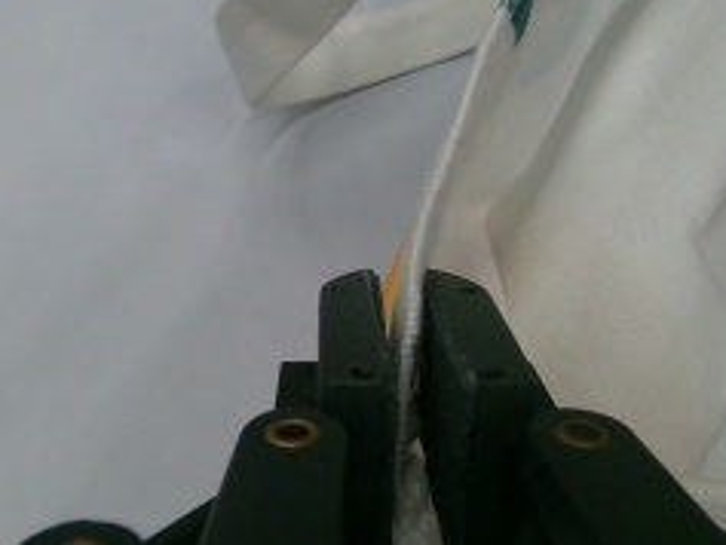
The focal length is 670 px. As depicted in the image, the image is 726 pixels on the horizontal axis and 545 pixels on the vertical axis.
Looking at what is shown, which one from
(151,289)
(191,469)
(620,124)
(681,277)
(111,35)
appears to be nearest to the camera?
(681,277)

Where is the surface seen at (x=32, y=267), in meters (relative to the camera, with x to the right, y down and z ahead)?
(-0.106, -0.001, 0.207)

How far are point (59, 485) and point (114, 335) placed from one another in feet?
0.146

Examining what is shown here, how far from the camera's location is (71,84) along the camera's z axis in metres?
0.234

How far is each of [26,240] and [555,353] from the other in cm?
17.1

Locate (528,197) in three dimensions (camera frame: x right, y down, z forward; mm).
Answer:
(37, -17, 153)

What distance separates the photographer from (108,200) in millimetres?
213

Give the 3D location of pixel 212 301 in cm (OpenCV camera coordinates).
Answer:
(-4.5, 0.9, 19.4)

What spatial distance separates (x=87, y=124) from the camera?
0.226 meters

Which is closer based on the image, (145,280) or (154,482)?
(154,482)

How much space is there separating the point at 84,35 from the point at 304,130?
0.324ft

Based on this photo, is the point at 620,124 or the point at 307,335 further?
the point at 307,335

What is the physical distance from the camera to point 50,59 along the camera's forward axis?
0.240 metres

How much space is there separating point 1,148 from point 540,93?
18.2 centimetres

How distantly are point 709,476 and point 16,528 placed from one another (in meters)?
0.178

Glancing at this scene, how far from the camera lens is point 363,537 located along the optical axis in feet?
0.261

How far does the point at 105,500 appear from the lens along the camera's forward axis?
17.6 cm

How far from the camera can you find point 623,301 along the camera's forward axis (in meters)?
0.126

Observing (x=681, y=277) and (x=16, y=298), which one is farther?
(x=16, y=298)

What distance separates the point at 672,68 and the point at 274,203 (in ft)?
0.368

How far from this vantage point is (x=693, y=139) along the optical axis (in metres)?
0.133

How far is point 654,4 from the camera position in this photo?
15.4 centimetres

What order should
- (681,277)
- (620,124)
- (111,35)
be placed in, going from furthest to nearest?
(111,35) → (620,124) → (681,277)
